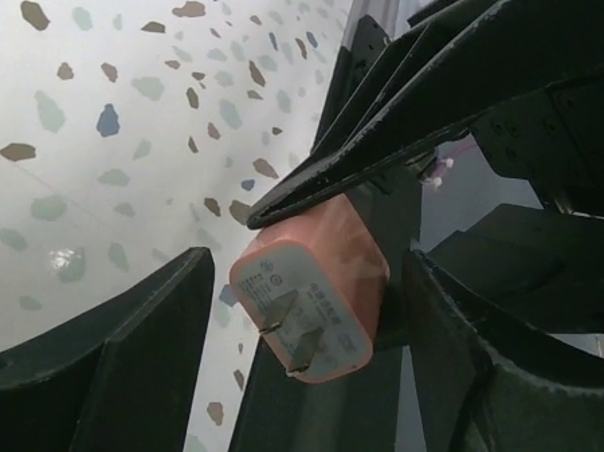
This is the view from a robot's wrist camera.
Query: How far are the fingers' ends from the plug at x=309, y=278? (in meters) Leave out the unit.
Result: 0.014
